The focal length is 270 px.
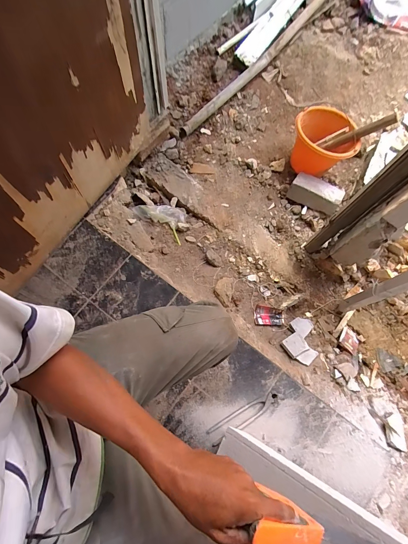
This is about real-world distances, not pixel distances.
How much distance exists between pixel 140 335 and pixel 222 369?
1.263 feet

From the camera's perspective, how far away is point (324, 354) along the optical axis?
91.0 cm

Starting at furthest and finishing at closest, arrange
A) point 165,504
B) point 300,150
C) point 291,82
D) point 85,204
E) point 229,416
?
1. point 291,82
2. point 300,150
3. point 85,204
4. point 229,416
5. point 165,504

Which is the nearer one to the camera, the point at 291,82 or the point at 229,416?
the point at 229,416

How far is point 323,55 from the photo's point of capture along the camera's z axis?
1.432m

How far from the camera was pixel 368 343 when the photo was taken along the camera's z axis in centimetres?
98.0

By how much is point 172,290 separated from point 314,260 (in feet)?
1.858

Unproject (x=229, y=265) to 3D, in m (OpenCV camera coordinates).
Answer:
(0.095, -0.014, 1.020)

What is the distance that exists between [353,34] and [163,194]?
129.2 centimetres

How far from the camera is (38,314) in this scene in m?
0.279

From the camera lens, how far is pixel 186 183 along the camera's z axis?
1.139 metres

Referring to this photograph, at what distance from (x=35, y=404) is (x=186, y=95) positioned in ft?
4.278

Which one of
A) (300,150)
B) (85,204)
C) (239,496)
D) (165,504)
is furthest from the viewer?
(300,150)

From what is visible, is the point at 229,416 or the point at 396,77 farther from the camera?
the point at 396,77

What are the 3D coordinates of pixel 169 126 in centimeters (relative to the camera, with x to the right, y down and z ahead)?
(-13.8, -55.7, 112.6)

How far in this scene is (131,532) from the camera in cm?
38.1

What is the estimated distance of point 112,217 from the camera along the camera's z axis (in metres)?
0.949

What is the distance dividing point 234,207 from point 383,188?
21.10 inches

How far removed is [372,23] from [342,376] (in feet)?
5.641

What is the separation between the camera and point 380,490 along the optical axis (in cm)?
70.2

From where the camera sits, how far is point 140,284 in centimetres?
83.8

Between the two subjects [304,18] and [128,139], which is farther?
[304,18]

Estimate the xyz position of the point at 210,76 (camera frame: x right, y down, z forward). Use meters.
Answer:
(0.024, -0.856, 1.316)
